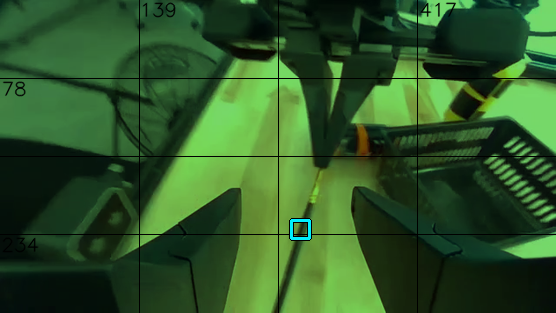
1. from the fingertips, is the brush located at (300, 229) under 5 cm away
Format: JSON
{"result": false}
